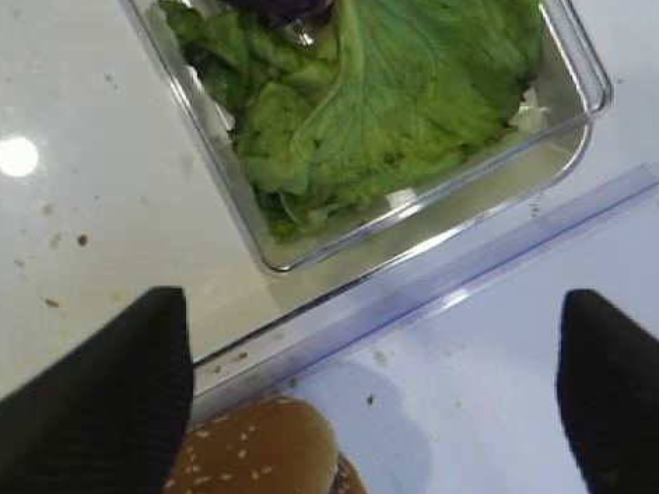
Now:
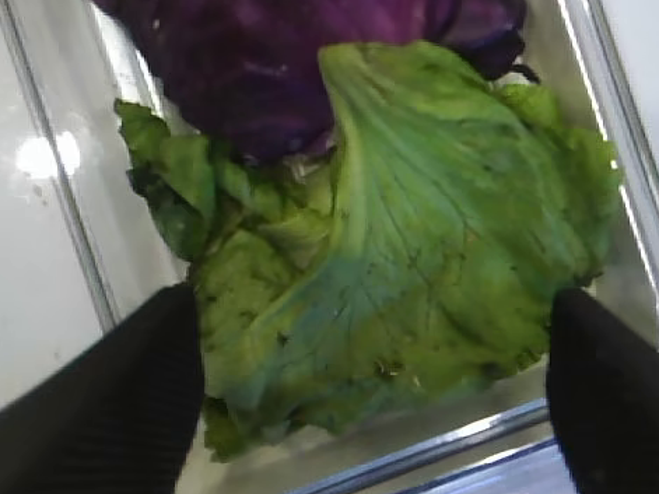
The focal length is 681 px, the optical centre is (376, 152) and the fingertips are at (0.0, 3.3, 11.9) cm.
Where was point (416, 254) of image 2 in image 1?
[402, 78]
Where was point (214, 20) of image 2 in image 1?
out of view
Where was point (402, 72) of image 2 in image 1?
out of view
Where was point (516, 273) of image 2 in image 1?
[476, 88]
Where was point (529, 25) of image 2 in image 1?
out of view
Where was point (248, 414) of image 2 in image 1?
[298, 201]
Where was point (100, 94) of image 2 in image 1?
out of view
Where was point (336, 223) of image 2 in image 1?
[342, 57]
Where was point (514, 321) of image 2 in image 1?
[479, 121]
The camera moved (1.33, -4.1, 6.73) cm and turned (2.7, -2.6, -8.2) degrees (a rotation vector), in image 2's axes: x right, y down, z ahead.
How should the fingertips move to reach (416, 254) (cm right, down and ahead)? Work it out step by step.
In image 1: (402, 78)
Lens distortion: small
With the camera's turn undone = (402, 78) rotated by (-2.7, 2.6, 8.2) degrees = (441, 117)
Shift in y = 117 - 254 = -137 px
Pixels from centre = 117 - 152 = -35 px
Depth = (focal length · move down - pixels from centre · move ahead) / shift = (681 · (-4.1) - (-35) · 6.73) / (-137) = (-2792.1 - (-235.55)) / (-137) = -2556.55 / (-137) = 18.7 cm
Right of the camera = (x - centre x) · depth / focal length = (416 - 376) · 18.7 / 681 = 1.1 cm
Down from the camera = (y - centre y) · depth / focal length = (254 - 152) · 18.7 / 681 = 2.8 cm
Offset = (right, down, depth) - fingertips = (1.1, 2.8, 18.7) - (0.0, 3.3, 11.9) = (1.1, -0.5, 6.8) cm
Would closing now pinch that exact spot? no
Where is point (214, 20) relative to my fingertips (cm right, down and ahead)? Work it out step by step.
In image 1: out of view, so can't triangulate
Depth by eye ≈ 16.7 cm
Right of the camera = (x - centre x) · depth / focal length = (214 - 376) · 16.7 / 681 = -4.0 cm
Down from the camera = (y - centre y) · depth / focal length = (20 - 152) · 16.7 / 681 = -3.2 cm
Offset = (right, down, depth) - fingertips = (-4.0, -3.2, 16.7) - (0.0, 3.3, 11.9) = (-4.0, -6.5, 4.8) cm
Would closing now pinch that exact spot? no
